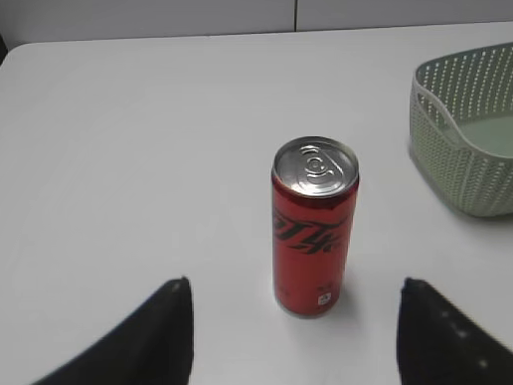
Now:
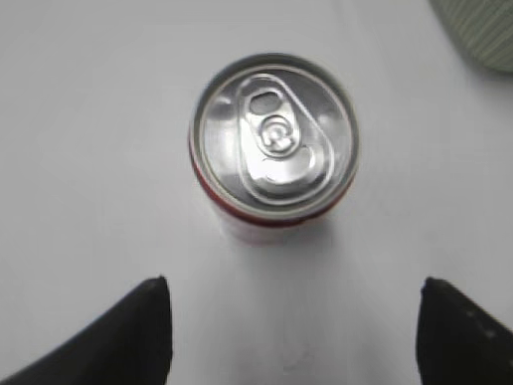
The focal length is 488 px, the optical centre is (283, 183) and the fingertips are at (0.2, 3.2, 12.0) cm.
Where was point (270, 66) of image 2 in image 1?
[313, 141]
